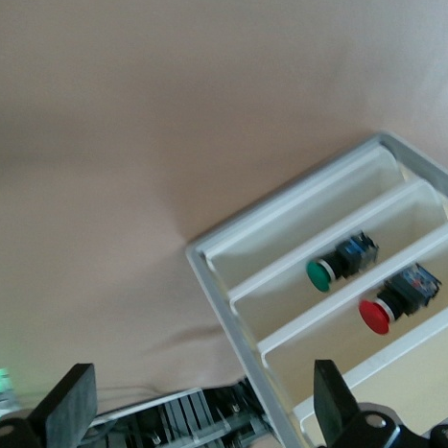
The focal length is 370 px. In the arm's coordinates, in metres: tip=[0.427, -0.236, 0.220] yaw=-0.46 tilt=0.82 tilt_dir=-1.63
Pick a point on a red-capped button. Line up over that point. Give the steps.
Red-capped button: at (373, 314)
Where the gripper would land: (107, 121)
Gap right in the image: about 0.185 m
Gap up in the image: about -0.167 m
Image right, in the arm's axes = (cos(yaw), sin(yaw)) = (cos(-0.46), sin(-0.46)) = (0.896, -0.444)
Image up, in the arm's axes = (-sin(yaw), cos(yaw)) = (0.444, 0.896)
Move = gap right * image right + gap up * image up = 0.185 * (0.896, -0.444) + (-0.167) * (0.444, 0.896) = (0.092, -0.232) m
Goal = tip + move = (0.427, -0.236) + (0.092, -0.232) = (0.519, -0.468) m
Length of the move = sqrt(0.092^2 + (-0.232)^2) = 0.250 m
Lined up before the move (within 0.02 m)? 0.250 >= 0.02, so no
